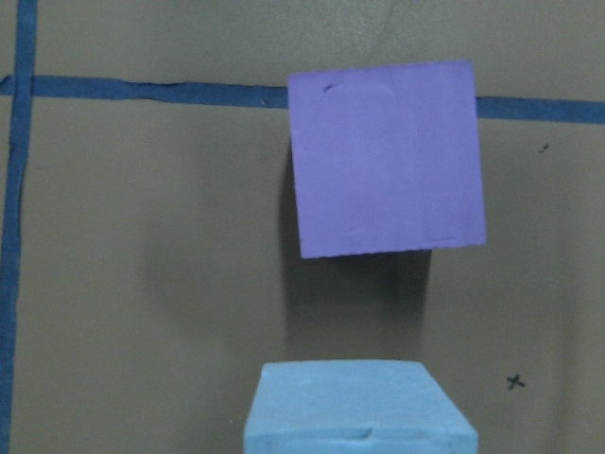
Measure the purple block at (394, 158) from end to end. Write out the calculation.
True span ≈ 5.9 cm
Edges: (294, 166), (478, 152)
Apparent span = √((478 − 294)² + (166 − 152)²) = 185 px
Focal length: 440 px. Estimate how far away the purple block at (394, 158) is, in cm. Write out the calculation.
Depth = focal length × true span ÷ apparent span = 440 × 5.9 ÷ 185 = 14.0 cm
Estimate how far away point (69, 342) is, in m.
0.201
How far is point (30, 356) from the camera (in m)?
0.201
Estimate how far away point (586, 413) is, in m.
0.198
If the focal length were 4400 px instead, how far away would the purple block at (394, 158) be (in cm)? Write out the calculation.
Depth = focal length × true span ÷ apparent span = 4400 × 5.9 ÷ 185 = 140.3 cm
